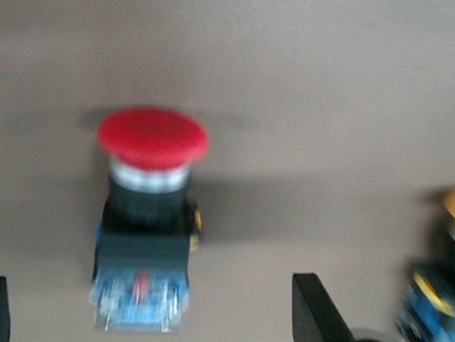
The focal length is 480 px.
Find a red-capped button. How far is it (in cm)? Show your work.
Pixel: (147, 137)
Opposite edges: (98, 138), (208, 138)
Apparent span = 208 - 98 = 110 px
Physical span: about 3.8 cm
Depth = focal length * physical span / apparent span = 480 * 3.8 / 110 = 16.6 cm
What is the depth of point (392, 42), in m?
0.180
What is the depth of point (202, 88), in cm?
17.9
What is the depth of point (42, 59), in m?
0.170
